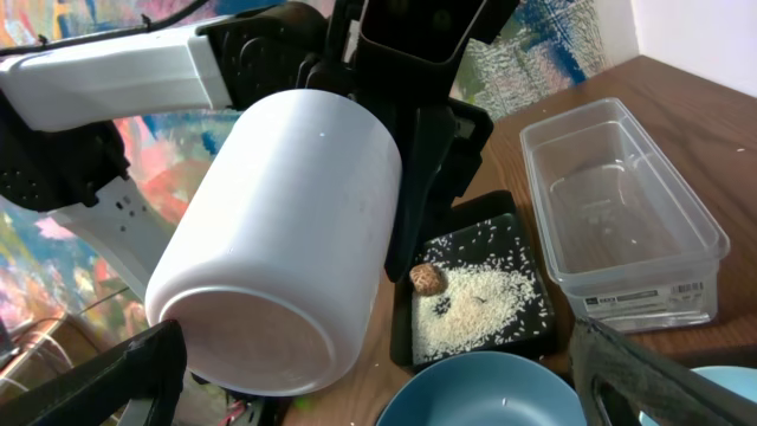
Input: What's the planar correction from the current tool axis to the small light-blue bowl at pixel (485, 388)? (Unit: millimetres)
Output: 107 mm right and 244 mm down
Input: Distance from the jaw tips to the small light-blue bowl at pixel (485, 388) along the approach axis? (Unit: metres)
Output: approx. 0.199 m
